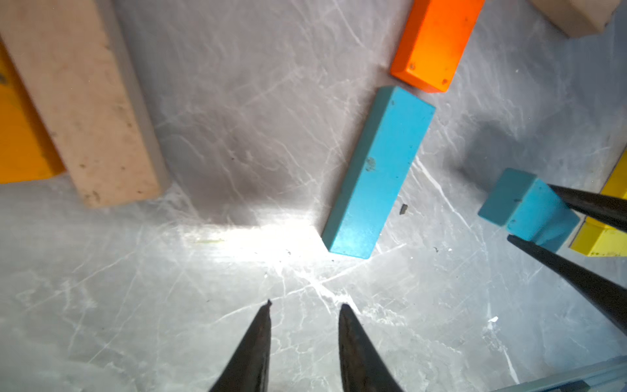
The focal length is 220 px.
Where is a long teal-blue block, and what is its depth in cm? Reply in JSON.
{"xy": [399, 117], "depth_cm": 11.2}
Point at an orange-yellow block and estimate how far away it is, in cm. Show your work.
Pixel: (441, 22)
Endpoints: (406, 26), (464, 49)
Size in pixels = √((464 − 406)² + (49 − 26)²) = 62 px
Physical size ≈ 3.1 cm
Depth = focal length × physical size / size in pixels = 220 × 3.1 / 62 = 11.0 cm
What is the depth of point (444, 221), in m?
0.165
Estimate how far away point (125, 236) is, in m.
0.110
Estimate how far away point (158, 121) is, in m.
0.098
